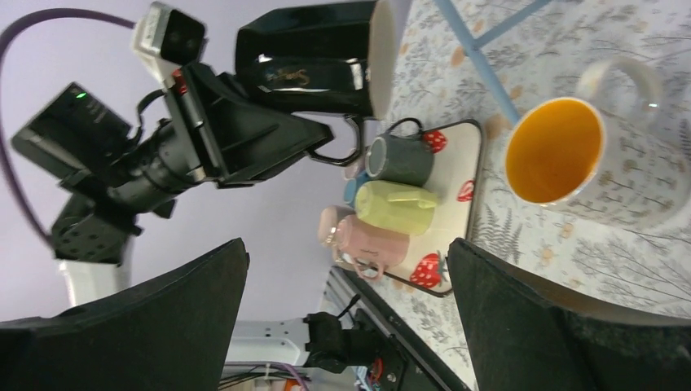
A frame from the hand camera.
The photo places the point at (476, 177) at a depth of 489 millimeters.
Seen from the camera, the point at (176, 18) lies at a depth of 281 millimeters.
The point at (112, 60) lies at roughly 673 millimeters from the camera.
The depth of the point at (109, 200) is 316 millimeters.
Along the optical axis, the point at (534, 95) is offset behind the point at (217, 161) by 175 millimeters.
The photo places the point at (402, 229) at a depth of 583 millimeters.
